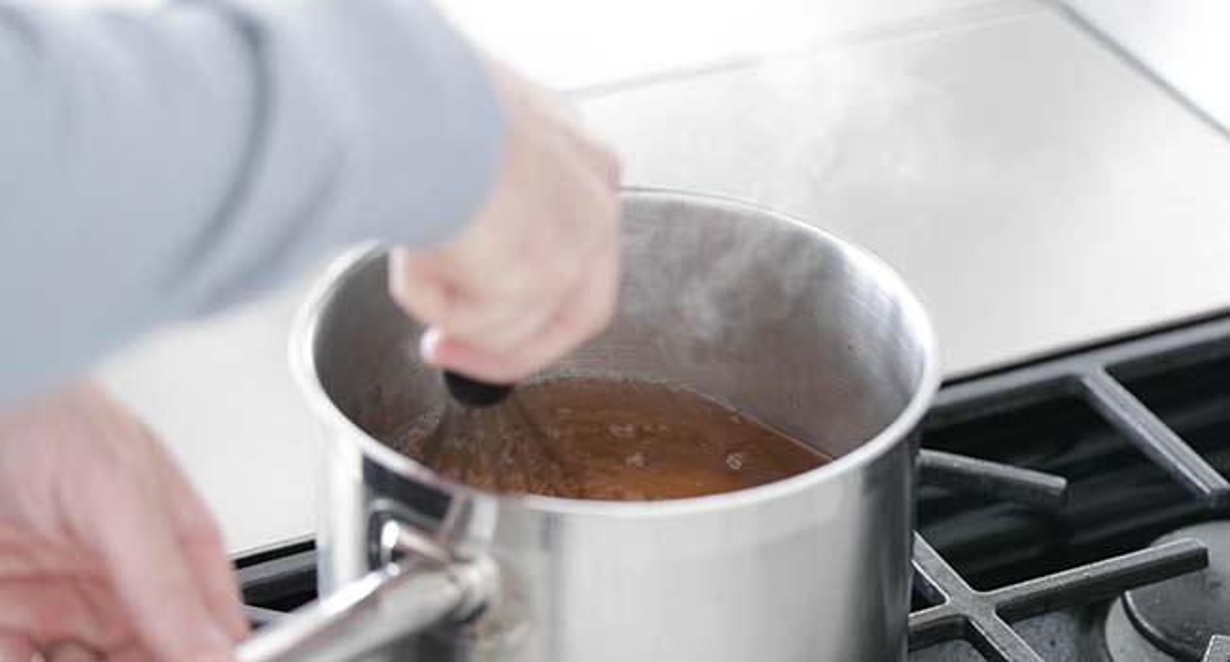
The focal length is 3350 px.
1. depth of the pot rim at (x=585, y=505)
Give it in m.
0.991 m
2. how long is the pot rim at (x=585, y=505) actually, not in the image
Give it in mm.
200 mm
